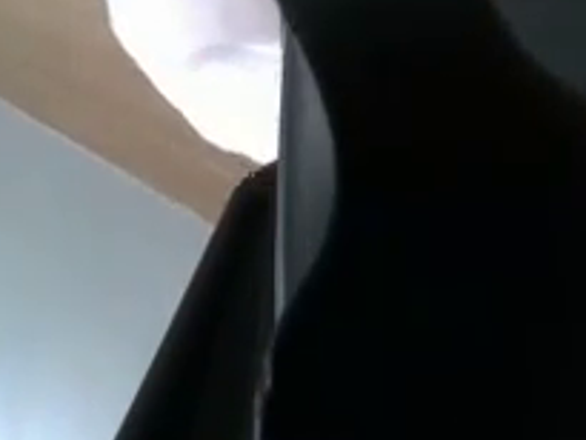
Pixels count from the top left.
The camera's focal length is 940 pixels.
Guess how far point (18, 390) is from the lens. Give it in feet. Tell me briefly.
The camera sees point (18, 390) at a depth of 5.8 ft.
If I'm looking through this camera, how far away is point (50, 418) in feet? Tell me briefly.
Point (50, 418) has a depth from the camera of 5.7 ft.
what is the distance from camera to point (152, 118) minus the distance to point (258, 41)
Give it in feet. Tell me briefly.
Seen from the camera, point (152, 118) lies further off than point (258, 41) by about 0.4 ft.
